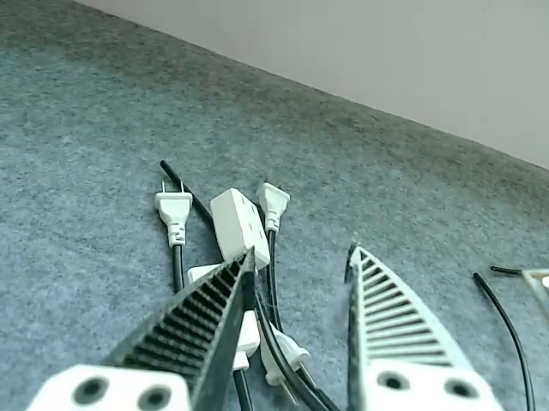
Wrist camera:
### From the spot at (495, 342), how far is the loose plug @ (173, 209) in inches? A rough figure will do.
About 9 inches apart.

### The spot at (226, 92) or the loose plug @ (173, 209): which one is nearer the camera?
The closer one is the loose plug @ (173, 209).

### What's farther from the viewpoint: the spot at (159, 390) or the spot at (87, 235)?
My answer is the spot at (87, 235).

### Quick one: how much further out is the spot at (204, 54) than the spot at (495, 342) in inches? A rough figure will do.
Depth difference is 7 inches.

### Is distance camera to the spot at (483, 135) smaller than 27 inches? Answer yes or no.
yes

